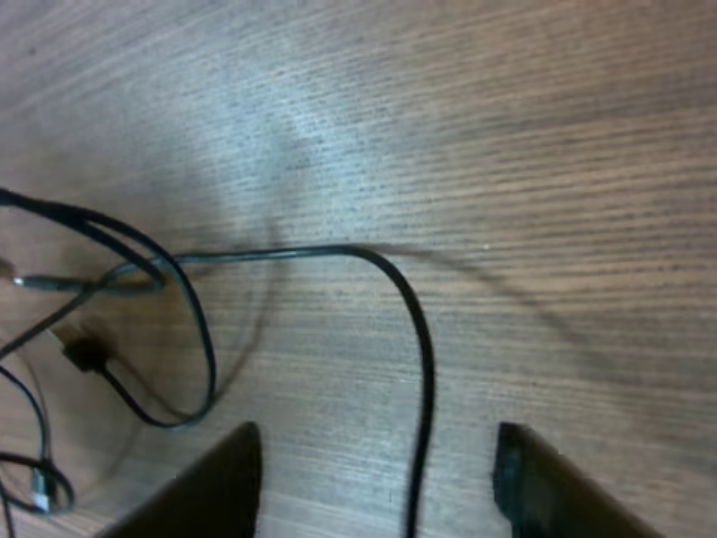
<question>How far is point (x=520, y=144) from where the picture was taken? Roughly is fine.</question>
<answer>13 cm</answer>
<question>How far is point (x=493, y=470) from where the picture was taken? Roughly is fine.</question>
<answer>16 cm</answer>
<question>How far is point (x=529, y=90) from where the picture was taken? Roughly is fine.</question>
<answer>13 cm</answer>
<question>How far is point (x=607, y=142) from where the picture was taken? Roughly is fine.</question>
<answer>12 cm</answer>
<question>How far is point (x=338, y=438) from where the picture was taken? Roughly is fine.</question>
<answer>19 cm</answer>
